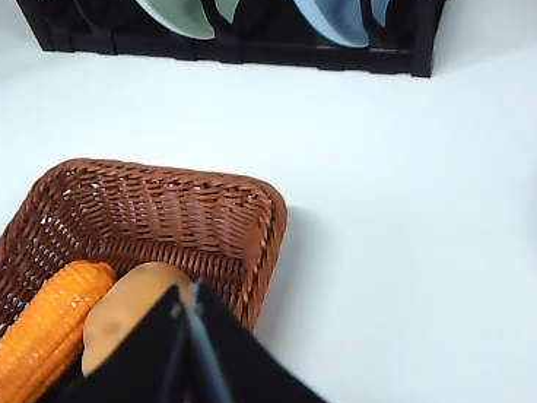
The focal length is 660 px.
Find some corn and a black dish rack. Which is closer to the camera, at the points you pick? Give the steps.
Corn: pixel (38, 338), depth ≈ 40.4 cm
Black dish rack: pixel (235, 31), depth ≈ 60.6 cm
Compare the depths: 40.4 < 60.6
Answer: corn
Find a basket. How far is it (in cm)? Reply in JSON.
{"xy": [149, 175], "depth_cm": 45.9}
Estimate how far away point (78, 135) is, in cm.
61.0
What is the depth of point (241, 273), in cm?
45.0
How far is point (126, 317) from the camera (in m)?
0.381
